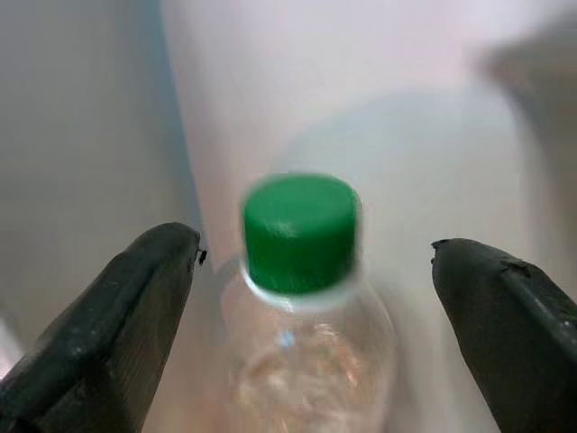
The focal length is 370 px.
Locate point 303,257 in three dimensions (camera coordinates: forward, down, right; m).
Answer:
(0.076, 0.010, 0.003)

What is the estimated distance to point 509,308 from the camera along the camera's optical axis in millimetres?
69

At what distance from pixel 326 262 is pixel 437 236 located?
4.7cm

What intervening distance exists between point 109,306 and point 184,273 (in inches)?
1.05

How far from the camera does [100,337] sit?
0.187 feet

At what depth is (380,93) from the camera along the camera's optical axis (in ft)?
0.334

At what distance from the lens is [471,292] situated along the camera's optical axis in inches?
3.19

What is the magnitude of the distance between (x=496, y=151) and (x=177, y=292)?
0.297 feet

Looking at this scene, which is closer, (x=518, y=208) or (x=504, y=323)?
(x=504, y=323)

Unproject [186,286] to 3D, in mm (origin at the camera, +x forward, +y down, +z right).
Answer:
(90, 19, -25)

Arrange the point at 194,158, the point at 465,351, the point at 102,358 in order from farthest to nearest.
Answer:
1. the point at 194,158
2. the point at 465,351
3. the point at 102,358

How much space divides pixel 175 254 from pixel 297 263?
0.028 metres

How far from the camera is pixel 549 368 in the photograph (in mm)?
60

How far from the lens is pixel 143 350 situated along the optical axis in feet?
0.221

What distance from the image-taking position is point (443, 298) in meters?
0.095

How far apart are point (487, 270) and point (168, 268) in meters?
0.067

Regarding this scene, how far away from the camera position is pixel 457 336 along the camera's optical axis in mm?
89

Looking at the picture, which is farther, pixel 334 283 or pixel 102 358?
pixel 334 283

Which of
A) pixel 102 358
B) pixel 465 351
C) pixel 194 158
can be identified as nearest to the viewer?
pixel 102 358

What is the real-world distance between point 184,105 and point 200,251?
0.048m

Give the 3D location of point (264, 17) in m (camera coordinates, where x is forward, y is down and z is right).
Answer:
(0.102, -0.055, -0.007)

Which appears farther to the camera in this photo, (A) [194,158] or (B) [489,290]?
(A) [194,158]

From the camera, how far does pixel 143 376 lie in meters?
0.068
